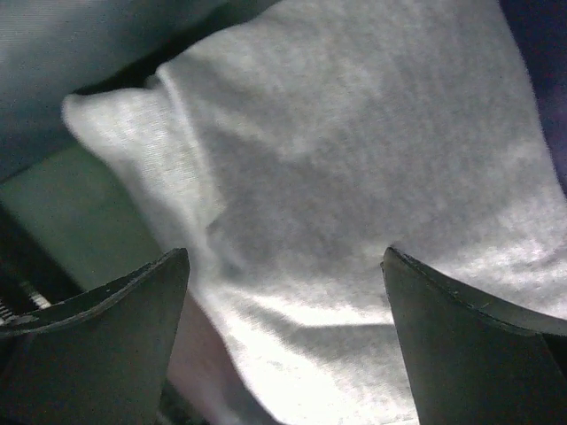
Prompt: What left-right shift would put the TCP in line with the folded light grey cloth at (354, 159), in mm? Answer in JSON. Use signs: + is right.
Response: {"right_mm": 27}

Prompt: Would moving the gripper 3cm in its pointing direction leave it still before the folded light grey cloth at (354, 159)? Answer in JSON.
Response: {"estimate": false}

